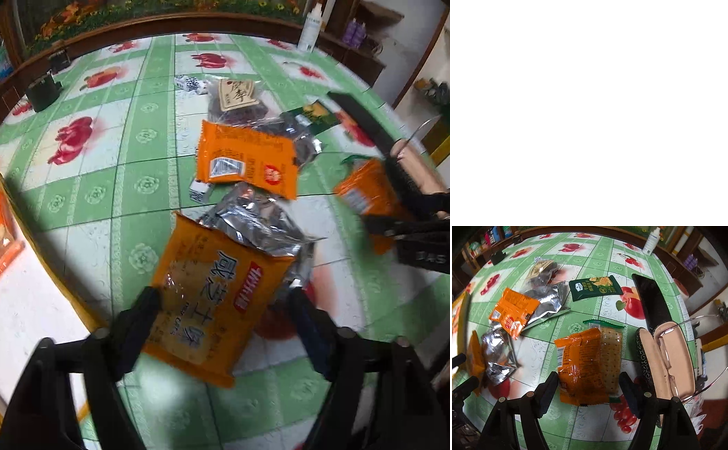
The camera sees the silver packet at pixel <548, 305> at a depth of 13.6 cm.
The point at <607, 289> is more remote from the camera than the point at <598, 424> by 5.3 cm.
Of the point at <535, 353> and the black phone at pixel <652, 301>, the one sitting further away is the black phone at pixel <652, 301>.
